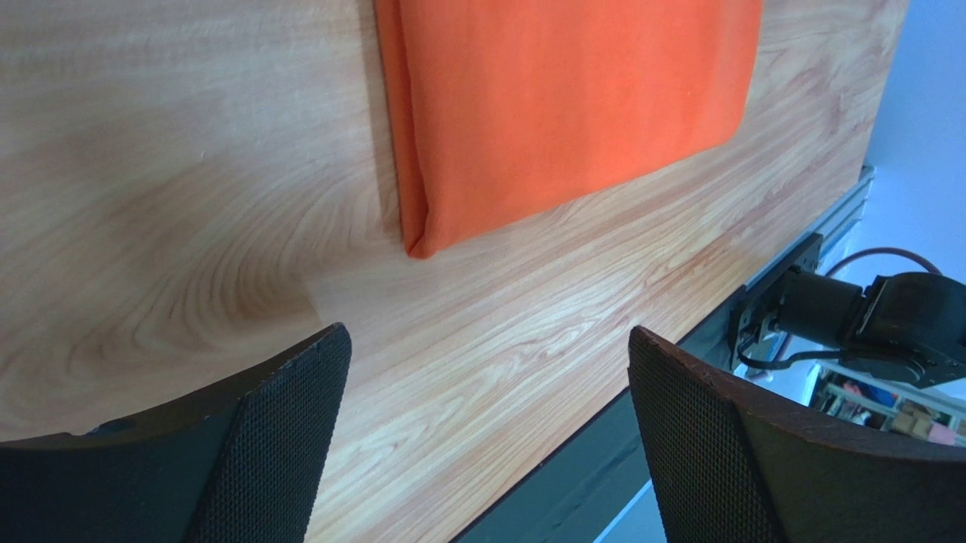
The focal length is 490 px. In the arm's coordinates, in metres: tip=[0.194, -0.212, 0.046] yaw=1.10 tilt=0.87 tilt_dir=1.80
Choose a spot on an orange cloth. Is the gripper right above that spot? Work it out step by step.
Orange cloth: at (558, 95)
Where the gripper would land: (410, 297)
Gap right in the image ≈ 0.054 m
Gap up in the image ≈ 0.070 m
Image right, in the arm's axes = (cos(yaw), sin(yaw)) = (cos(1.10), sin(1.10)) = (0.454, 0.891)
Image up, in the arm's axes = (-sin(yaw), cos(yaw)) = (-0.891, 0.454)
Move = gap right × image right + gap up × image up = 0.054 × (0.454, 0.891) + 0.070 × (-0.891, 0.454) = (-0.038, 0.080) m
Goal = tip + move = (0.194, -0.212) + (-0.038, 0.080) = (0.156, -0.132) m
Distance to move = √((-0.038)² + 0.080²) = 0.089 m
Lined up (within 0.02 m)? 0.089 ≥ 0.02, so no
